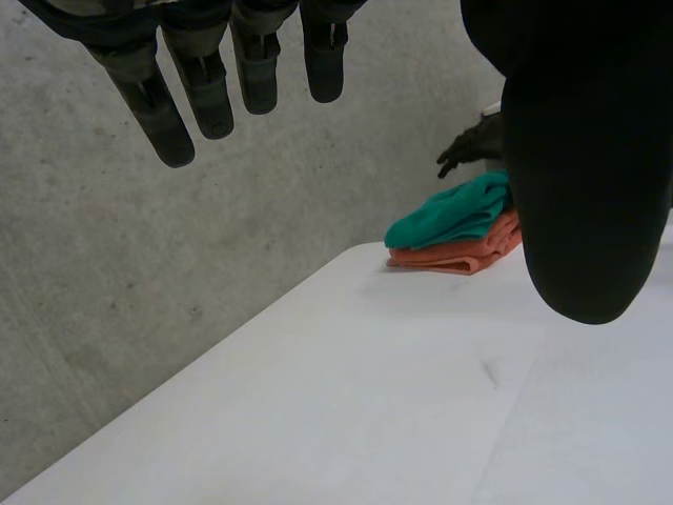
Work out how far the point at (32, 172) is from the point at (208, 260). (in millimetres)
roughly 293 mm
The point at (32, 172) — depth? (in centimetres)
roughly 56.7 cm
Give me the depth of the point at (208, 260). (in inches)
roughly 29.7 in
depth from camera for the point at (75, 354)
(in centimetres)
roughly 59.2 cm
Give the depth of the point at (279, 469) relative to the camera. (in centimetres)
roughly 39.1 cm
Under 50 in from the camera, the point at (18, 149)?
yes
